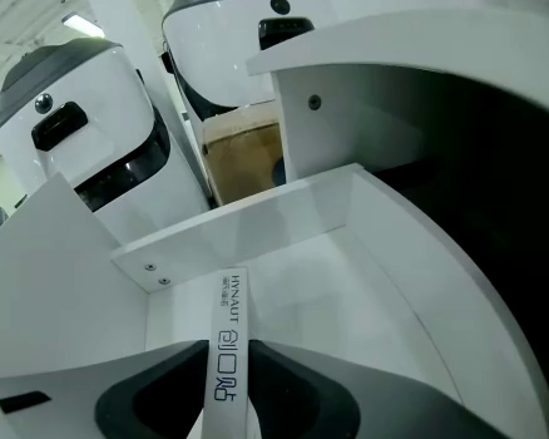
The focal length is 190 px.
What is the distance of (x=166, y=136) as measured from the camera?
537mm

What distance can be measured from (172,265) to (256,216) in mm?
111

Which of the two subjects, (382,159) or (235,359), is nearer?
(235,359)

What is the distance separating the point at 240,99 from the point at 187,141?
46.1 centimetres

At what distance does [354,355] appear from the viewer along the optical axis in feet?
0.46

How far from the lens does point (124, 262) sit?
0.16 m

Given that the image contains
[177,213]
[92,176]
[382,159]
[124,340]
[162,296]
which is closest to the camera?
[124,340]

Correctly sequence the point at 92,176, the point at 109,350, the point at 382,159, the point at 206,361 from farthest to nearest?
1. the point at 92,176
2. the point at 382,159
3. the point at 109,350
4. the point at 206,361

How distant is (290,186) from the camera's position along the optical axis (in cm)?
20.2

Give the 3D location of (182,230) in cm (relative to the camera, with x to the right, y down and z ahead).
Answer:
(-9.2, 0.9, 17.5)

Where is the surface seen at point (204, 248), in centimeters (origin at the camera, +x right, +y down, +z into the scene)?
(-7.6, 3.2, 19.6)

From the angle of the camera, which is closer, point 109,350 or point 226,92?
point 109,350

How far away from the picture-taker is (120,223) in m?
0.48

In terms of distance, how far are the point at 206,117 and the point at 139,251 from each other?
0.48 metres

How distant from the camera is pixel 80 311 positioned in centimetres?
9.3

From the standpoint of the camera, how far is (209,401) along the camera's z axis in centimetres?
6.6

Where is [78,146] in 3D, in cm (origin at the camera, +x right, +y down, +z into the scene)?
(-50.2, -22.5, 33.2)

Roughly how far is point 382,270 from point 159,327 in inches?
10.24

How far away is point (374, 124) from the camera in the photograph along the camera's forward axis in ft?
0.69

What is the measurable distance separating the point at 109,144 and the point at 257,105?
405mm

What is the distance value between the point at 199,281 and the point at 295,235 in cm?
12.9

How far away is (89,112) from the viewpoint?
1.053 ft

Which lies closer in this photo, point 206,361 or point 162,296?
point 206,361
